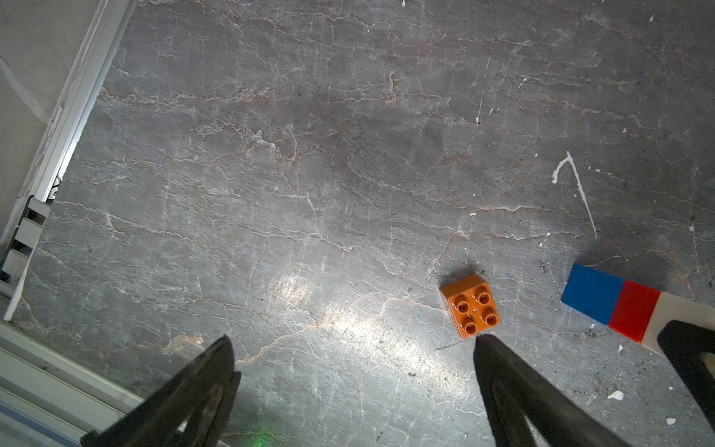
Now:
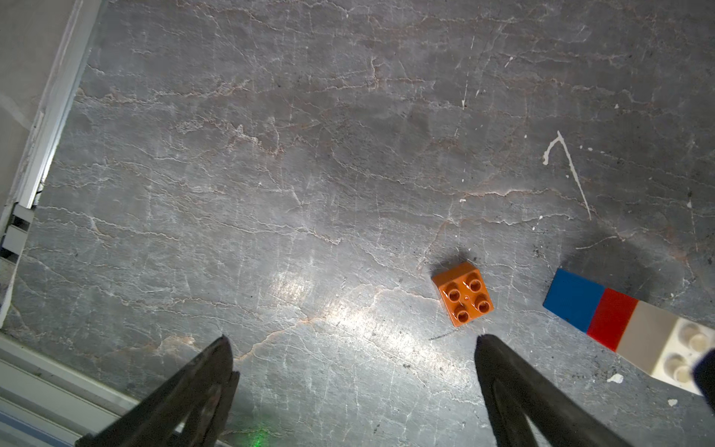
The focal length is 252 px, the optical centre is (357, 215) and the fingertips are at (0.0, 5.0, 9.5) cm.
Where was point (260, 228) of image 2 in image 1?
[273, 233]
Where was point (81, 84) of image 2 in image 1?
[105, 83]
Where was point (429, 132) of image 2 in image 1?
[443, 146]
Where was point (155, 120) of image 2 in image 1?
[175, 122]
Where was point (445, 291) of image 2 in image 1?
[454, 303]
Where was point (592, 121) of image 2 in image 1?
[601, 143]
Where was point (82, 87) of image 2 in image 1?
[106, 87]
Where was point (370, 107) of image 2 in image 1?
[387, 120]
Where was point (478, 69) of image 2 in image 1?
[493, 88]
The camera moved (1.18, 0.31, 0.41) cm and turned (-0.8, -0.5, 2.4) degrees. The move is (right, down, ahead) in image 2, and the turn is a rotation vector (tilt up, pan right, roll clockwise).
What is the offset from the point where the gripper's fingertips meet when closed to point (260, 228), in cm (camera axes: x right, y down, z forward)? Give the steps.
Match in image 1: (273, 233)
Lens distortion: small
Corrected for the turn = (273, 233) rotated by (0.8, 0.5, -2.4) degrees = (276, 233)
Parallax in x = 276 - 260 = 16 px
Pixels from centre = 276 - 357 = -81 px
Depth = (focal length × move right - pixels from centre × move ahead) / parallax = (252 × 1.18 - (-81) × 0.41) / 16 = (297.36 - (-33.21)) / 16 = 330.57 / 16 = 20.7 cm
Right of the camera = (x - centre x) × depth / focal length = (260 - 357) × 20.7 / 252 = -8.0 cm
Down from the camera = (y - centre y) × depth / focal length = (228 - 215) × 20.7 / 252 = 1.1 cm
Offset = (right, down, depth) - fingertips = (-8.0, 1.1, 20.7) - (0.0, 5.0, 9.5) = (-8.0, -3.9, 11.2) cm
Between the fingers? no
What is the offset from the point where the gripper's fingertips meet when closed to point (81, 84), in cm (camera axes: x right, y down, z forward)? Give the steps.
Match in image 1: (105, 83)
Lens distortion: small
Corrected for the turn = (105, 83) rotated by (0.8, 0.5, -2.4) degrees = (102, 90)
Parallax in x = 102 - 81 = 21 px
Pixels from centre = 102 - 357 = -255 px
Depth = (focal length × move right - pixels from centre × move ahead) / parallax = (252 × 1.18 - (-255) × 0.41) / 21 = (297.36 - (-104.55)) / 21 = 401.91 / 21 = 19.1 cm
Right of the camera ≈ -21.0 cm
Down from the camera ≈ -9.3 cm
Offset = (right, down, depth) - fingertips = (-21.0, -9.3, 19.1) - (0.0, 5.0, 9.5) = (-21.0, -14.3, 9.6) cm
Between the fingers? no
